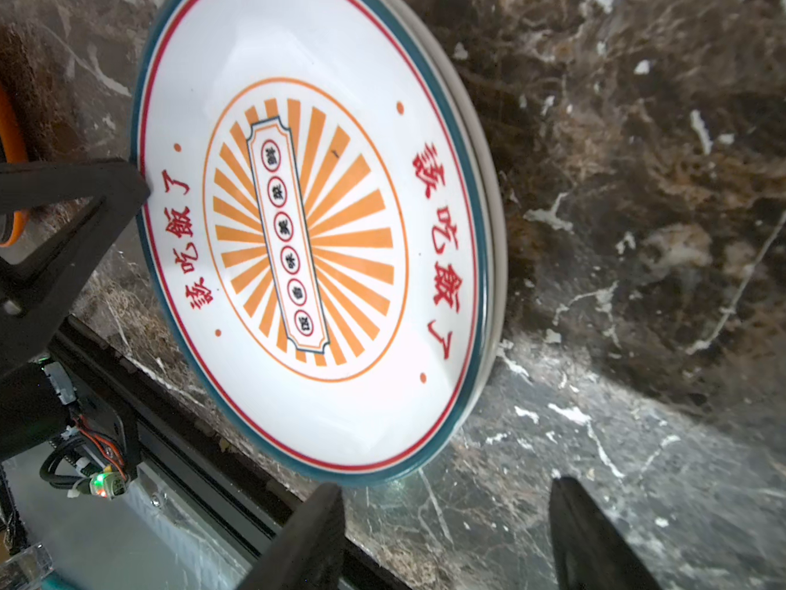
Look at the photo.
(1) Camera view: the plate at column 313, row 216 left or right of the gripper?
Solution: left
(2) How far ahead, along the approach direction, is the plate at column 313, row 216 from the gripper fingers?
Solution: approx. 0.080 m
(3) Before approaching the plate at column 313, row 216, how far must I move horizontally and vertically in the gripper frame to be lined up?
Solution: left: 0.049 m; up: 0.040 m
